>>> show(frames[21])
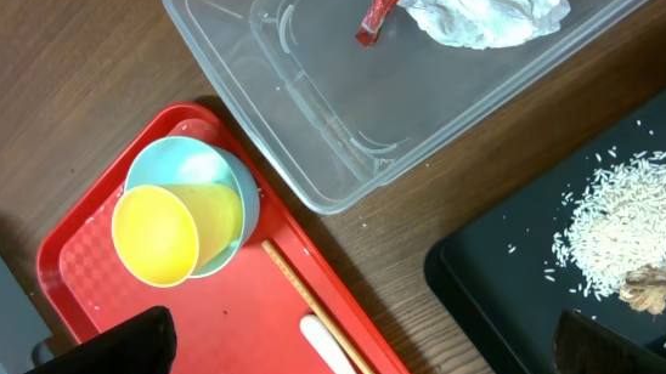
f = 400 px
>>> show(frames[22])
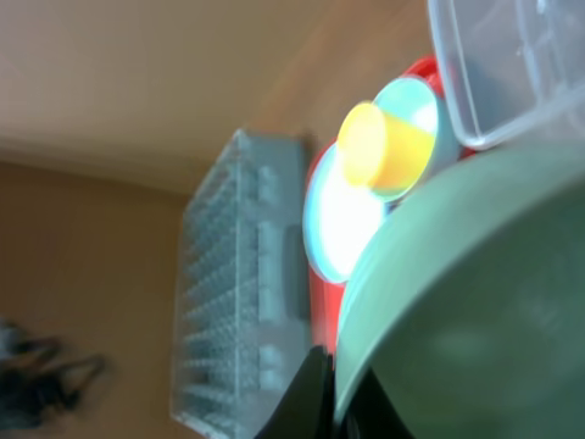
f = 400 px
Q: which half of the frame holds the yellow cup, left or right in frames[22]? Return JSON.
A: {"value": "right"}
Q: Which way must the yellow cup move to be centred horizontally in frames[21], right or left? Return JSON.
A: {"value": "right"}
